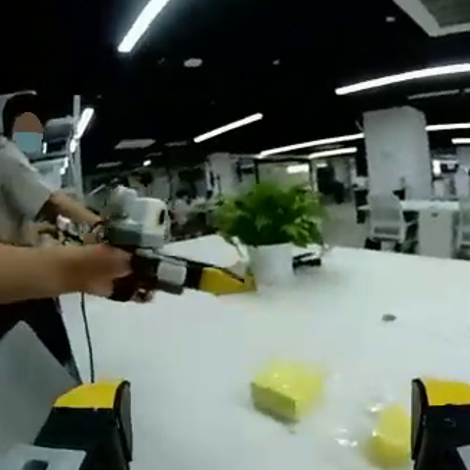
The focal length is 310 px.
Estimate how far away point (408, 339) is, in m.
0.534
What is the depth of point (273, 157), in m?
5.363
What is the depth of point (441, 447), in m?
0.061
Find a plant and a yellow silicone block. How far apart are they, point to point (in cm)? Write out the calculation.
Plant: pixel (265, 216), depth ≈ 90.5 cm
Yellow silicone block: pixel (288, 388), depth ≈ 38.3 cm
Gap across the image ≈ 29.4 cm
Depth gap = 90.5 - 38.3 = 52.2 cm
Distance = √(gap across the image² + depth gap²) = √(29.4² + 52.2²) = 59.9 cm
